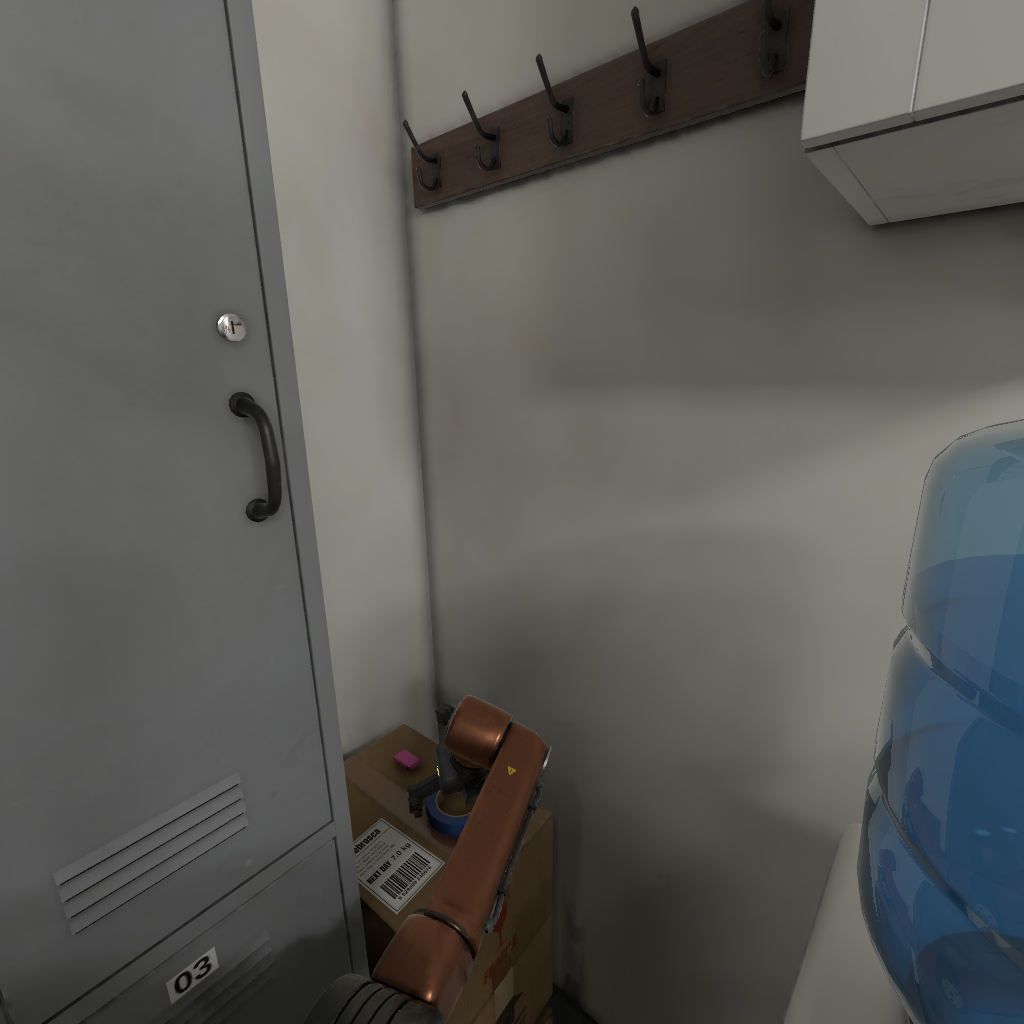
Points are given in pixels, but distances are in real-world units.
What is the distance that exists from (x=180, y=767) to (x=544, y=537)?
0.656 metres

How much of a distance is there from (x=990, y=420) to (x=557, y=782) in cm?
94.5

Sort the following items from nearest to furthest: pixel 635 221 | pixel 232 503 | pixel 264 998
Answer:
pixel 232 503 → pixel 264 998 → pixel 635 221

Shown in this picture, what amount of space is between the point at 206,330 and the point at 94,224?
8.7 centimetres

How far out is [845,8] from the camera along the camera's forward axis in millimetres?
330

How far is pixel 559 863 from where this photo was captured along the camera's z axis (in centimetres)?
115.0

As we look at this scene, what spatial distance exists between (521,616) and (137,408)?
79.4 cm

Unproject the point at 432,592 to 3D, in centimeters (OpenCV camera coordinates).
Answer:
(-18.6, 18.9, 124.4)

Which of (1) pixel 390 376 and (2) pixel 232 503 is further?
(1) pixel 390 376

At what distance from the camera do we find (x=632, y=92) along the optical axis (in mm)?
694

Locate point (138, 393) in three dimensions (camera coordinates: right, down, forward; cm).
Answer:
(-26.9, -8.5, 38.2)

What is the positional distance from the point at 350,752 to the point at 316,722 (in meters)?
0.698

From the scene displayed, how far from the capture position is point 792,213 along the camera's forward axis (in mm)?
624

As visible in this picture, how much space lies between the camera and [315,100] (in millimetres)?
879

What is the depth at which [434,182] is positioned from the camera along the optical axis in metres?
0.935

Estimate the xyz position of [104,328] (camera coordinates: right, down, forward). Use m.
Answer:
(-0.278, -0.125, 0.362)

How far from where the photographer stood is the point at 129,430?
0.382 meters

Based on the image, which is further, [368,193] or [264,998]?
[368,193]

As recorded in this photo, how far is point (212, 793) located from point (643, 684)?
2.156 ft

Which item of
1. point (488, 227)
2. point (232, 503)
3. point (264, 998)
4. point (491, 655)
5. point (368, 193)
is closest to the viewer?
point (232, 503)

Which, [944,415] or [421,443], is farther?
[421,443]

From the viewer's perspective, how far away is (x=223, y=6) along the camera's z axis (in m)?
0.385

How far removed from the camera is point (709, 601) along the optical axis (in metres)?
0.795
